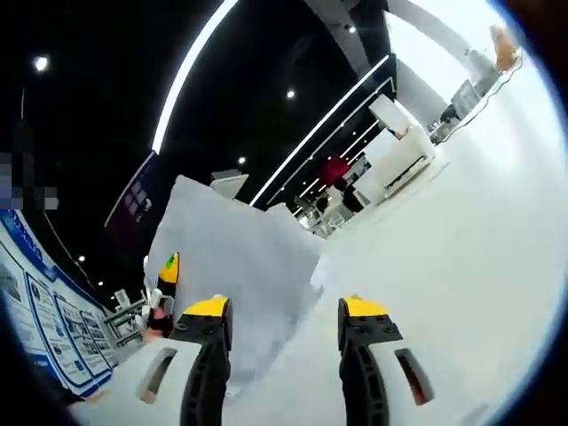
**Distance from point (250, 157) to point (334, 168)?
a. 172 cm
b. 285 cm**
a

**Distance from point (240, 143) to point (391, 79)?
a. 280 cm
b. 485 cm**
b

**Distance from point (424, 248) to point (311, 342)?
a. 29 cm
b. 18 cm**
b

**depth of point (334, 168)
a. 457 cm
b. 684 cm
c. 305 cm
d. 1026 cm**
c

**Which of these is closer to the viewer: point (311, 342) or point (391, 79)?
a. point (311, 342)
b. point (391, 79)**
a

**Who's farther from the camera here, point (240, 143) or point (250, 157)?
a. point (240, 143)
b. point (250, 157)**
b

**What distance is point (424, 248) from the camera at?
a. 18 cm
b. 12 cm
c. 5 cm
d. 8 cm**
a

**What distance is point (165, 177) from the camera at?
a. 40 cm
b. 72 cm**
b

